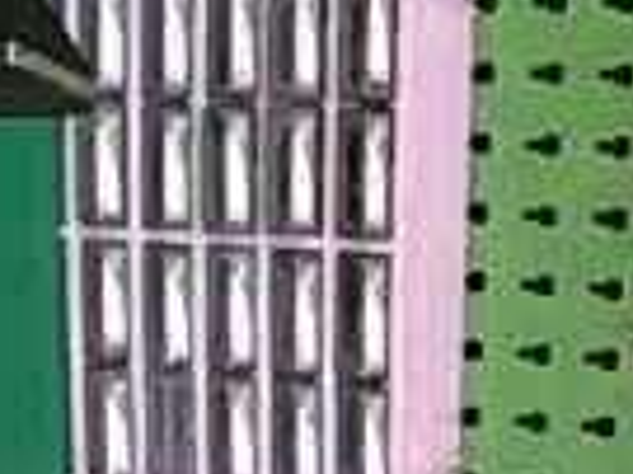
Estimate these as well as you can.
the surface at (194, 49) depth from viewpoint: 63.6 centimeters
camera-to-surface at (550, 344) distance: 71.1 centimeters
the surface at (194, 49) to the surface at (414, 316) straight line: 20.4 centimeters
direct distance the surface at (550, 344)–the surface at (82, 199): 32.5 centimeters
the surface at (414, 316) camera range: 62.3 centimeters
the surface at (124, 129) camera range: 65.5 centimeters
